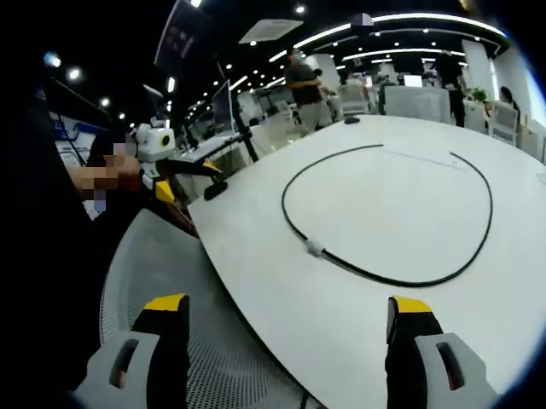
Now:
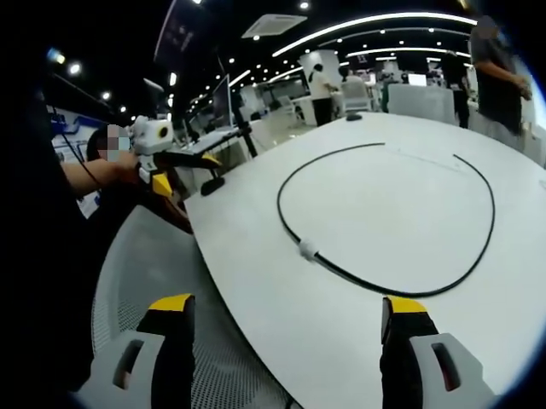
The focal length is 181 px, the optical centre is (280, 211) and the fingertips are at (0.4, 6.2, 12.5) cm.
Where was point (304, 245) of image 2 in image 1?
[310, 243]
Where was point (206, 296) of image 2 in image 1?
[215, 298]
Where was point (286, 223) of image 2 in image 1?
[291, 223]
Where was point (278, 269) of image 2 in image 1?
[286, 267]
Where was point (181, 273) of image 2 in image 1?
[189, 276]
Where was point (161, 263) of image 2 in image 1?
[169, 266]
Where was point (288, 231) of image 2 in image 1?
[295, 230]
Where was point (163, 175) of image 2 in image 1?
[165, 182]
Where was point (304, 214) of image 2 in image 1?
[309, 213]
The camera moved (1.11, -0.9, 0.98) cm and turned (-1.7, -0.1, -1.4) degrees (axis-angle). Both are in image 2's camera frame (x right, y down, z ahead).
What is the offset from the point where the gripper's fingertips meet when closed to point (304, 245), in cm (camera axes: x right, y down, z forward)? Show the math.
In image 1: (310, 243)
Lens distortion: small
Without the rotation = (310, 243) rotated by (1.7, 0.1, 1.4) degrees = (309, 238)
Shift in y = 238 - 245 = -7 px, too small to triangulate
Estimated depth: about 26.9 cm
Right of the camera = (x - centre x) * depth / focal length = (304 - 280) * 26.9 / 181 = 3.6 cm
Down from the camera = (y - centre y) * depth / focal length = (245 - 211) * 26.9 / 181 = 5.1 cm
Offset = (right, down, depth) - fingertips = (3.6, 5.1, 26.9) - (0.4, 6.2, 12.5) = (3.2, -1.1, 14.4) cm
Would closing now pinch that exact spot? no
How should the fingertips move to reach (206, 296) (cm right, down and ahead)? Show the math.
In image 1: (215, 298)
Lens distortion: too large to triangulate
Estimated depth: about 26.7 cm
Right of the camera: about -12.9 cm
Down from the camera: about 14.5 cm
Offset = (right, down, depth) - fingertips = (-12.9, 14.5, 26.7) - (0.4, 6.2, 12.5) = (-13.3, 8.3, 14.2) cm
Would closing now pinch that exact spot? no
